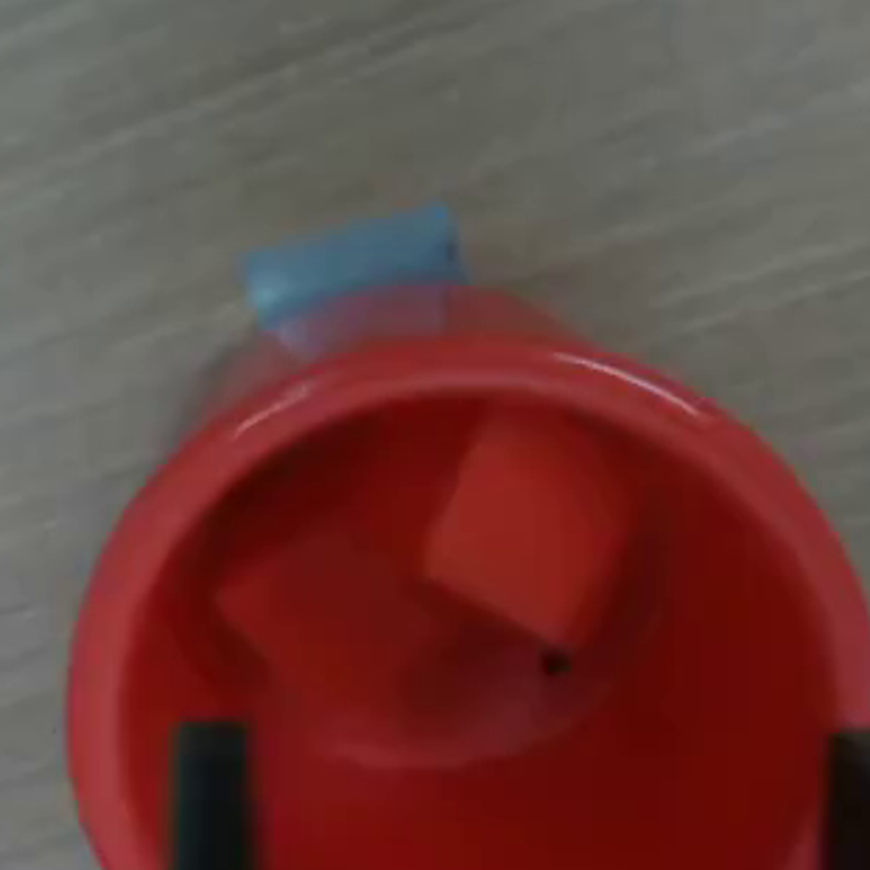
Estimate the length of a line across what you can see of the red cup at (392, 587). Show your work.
True size ≈ 8.9 cm
Endpoints: (90, 587), (860, 587)
Size in pixels = 860 - 90 = 770 px
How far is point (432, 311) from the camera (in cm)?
22.4
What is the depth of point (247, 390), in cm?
21.6
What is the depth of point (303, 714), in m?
0.28
